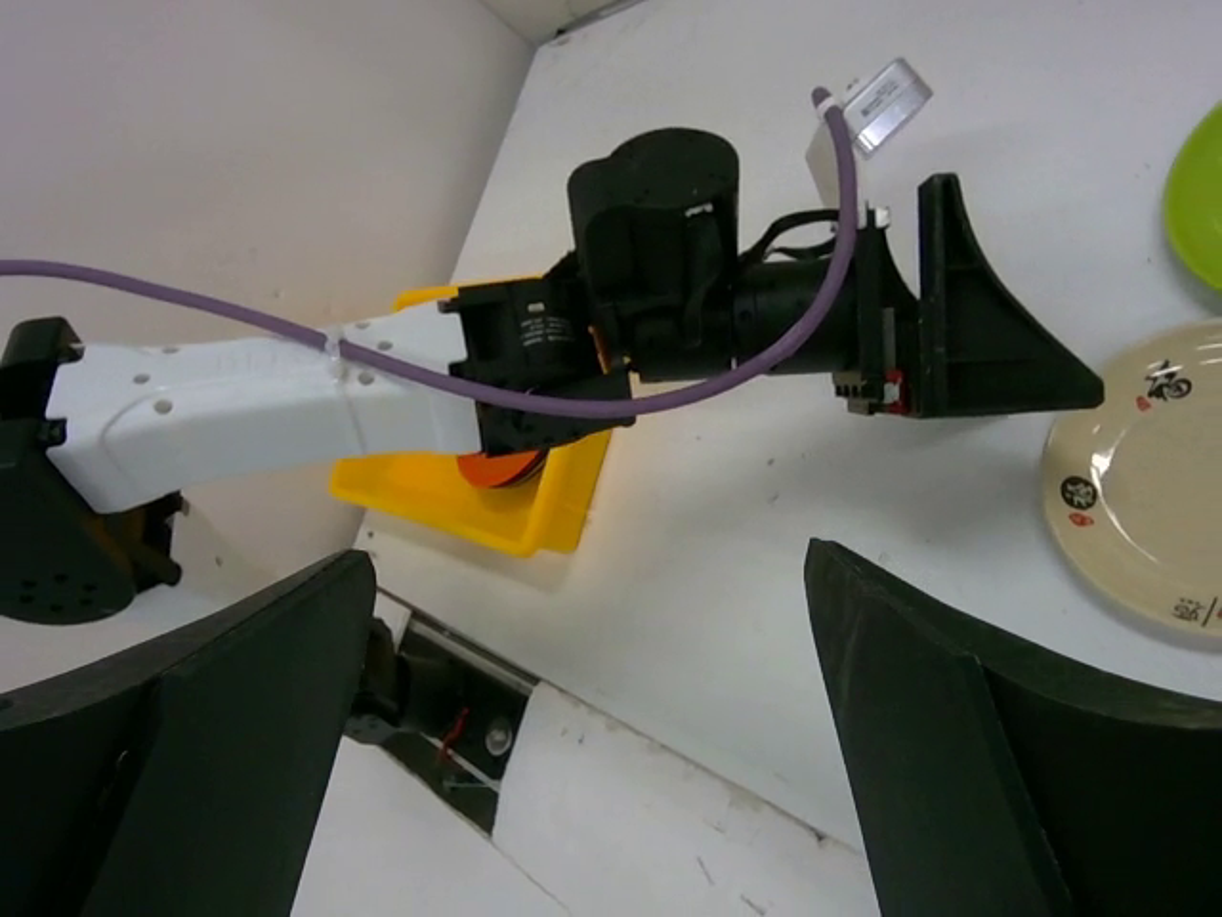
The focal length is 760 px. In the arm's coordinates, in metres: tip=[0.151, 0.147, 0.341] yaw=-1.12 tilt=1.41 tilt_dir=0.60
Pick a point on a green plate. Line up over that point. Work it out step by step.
Green plate: at (1194, 182)
Where the gripper would land: (1051, 729)
Gap right in the image: about 0.136 m
Gap up in the image: about 0.250 m
Image right, in the arm's axes = (cos(yaw), sin(yaw)) = (cos(-1.12), sin(-1.12)) = (0.436, -0.900)
Image up, in the arm's axes = (-sin(yaw), cos(yaw)) = (0.900, 0.436)
Move = gap right * image right + gap up * image up = 0.136 * (0.436, -0.900) + 0.250 * (0.900, 0.436) = (0.284, -0.013) m
New position = tip + move = (0.151, 0.147) + (0.284, -0.013) = (0.435, 0.134) m
Distance to move = sqrt(0.284^2 + (-0.013)^2) = 0.284 m
Lined up before the move (within 0.02 m)? 0.284 >= 0.02, so no
